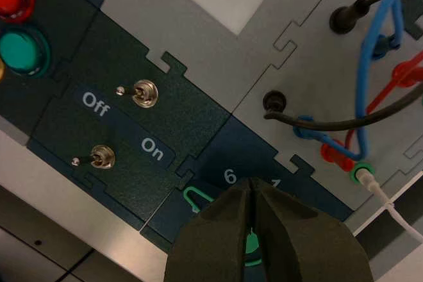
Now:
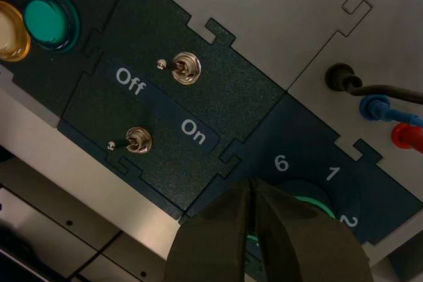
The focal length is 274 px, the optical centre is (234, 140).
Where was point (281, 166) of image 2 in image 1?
[230, 179]
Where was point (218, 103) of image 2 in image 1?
[173, 124]
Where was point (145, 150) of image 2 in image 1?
[109, 166]
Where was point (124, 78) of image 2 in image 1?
[90, 101]
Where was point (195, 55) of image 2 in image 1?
[152, 82]
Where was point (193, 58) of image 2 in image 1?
[151, 84]
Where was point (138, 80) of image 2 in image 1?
[102, 103]
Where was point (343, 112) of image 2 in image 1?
[280, 131]
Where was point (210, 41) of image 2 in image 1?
[165, 70]
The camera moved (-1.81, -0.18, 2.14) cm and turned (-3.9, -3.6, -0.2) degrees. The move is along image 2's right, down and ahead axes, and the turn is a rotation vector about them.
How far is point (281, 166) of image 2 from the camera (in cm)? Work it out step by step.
In image 1: (230, 179)
Lens distortion: small
Corrected for the turn = (230, 179) rotated by (3.9, 3.6, 0.2) degrees = (247, 160)
Shift in x = 247 - 281 = -34 px
Pixels from centre = 247 - 234 = 13 px
Depth = (focal length * move right - pixels from centre * move ahead) / shift = (274 * (-1.81) - 13 * 2.14) / (-34) = (-495.94 - 27.82) / (-34) = -523.76 / (-34) = 15.4 cm
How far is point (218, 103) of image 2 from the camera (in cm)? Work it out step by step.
In image 1: (173, 124)
Lens distortion: small
Corrected for the turn = (173, 124) rotated by (3.9, 3.6, 0.2) degrees = (191, 105)
Shift in x = 191 - 218 = -27 px
Pixels from centre = 191 - 234 = -43 px
Depth = (focal length * move right - pixels from centre * move ahead) / shift = (274 * (-1.81) - (-43) * 2.14) / (-27) = (-495.94 - (-92.02)) / (-27) = -403.92 / (-27) = 15.0 cm
